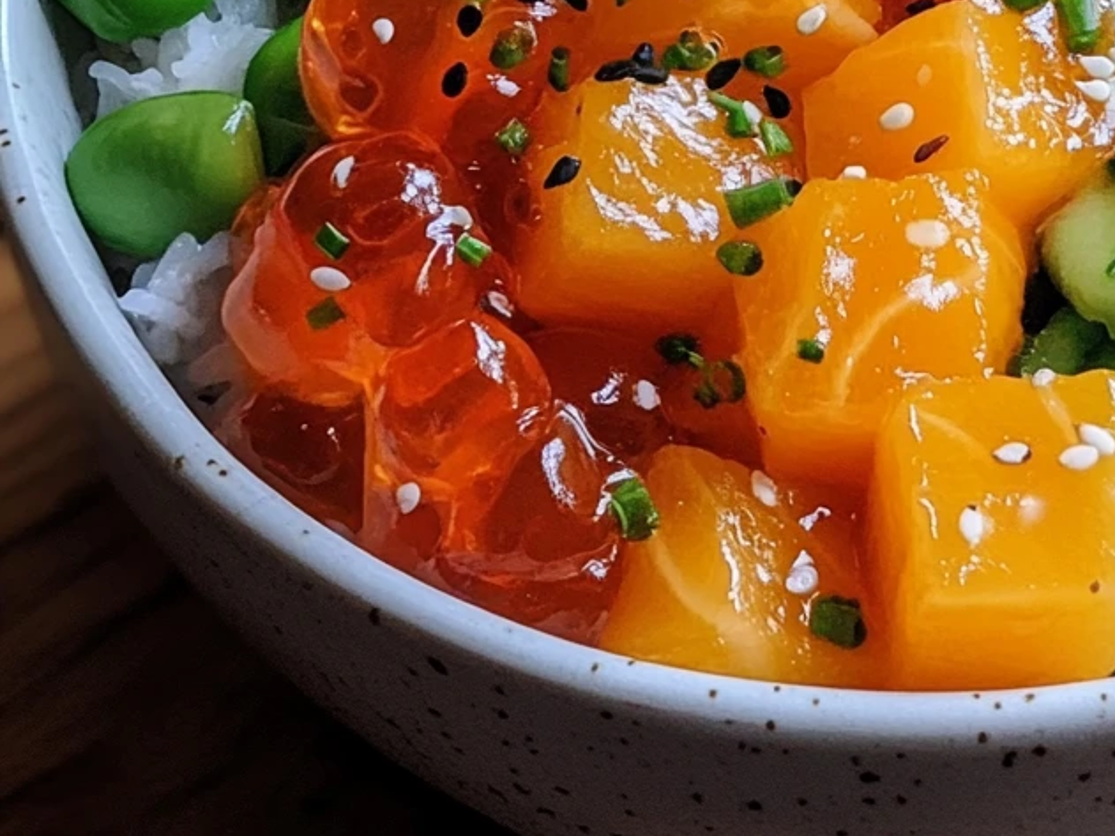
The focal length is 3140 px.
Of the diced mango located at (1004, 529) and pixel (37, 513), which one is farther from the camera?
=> pixel (37, 513)
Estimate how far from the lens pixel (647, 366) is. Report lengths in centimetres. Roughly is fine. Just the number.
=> 25
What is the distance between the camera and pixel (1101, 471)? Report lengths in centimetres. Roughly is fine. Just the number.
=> 23
